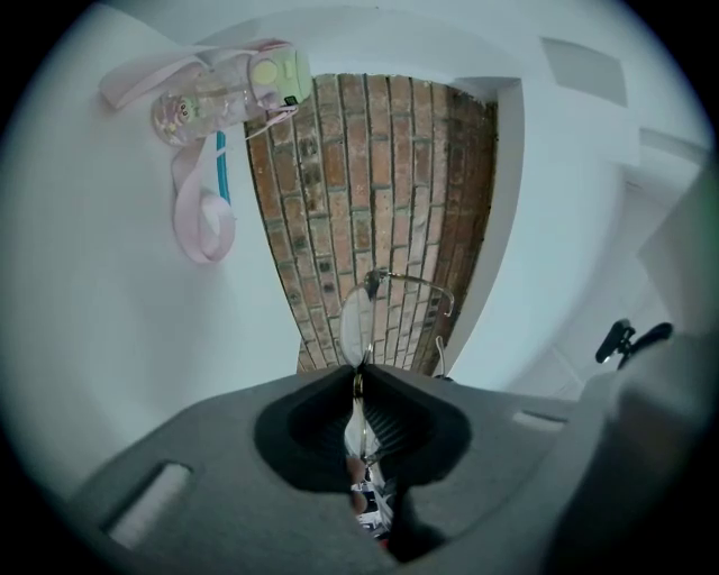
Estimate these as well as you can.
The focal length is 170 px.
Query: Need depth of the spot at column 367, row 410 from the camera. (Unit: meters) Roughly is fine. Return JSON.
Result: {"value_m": 0.10}
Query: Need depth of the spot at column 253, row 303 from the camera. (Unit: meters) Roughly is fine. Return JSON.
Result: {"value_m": 0.34}
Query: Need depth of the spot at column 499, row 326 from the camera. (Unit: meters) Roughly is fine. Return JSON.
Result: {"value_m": 0.64}
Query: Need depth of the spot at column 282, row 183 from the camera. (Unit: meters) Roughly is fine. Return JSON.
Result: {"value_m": 0.37}
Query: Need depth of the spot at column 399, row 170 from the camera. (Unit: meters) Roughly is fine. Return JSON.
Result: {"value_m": 0.39}
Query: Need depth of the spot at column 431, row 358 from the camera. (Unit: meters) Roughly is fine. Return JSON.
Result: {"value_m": 0.99}
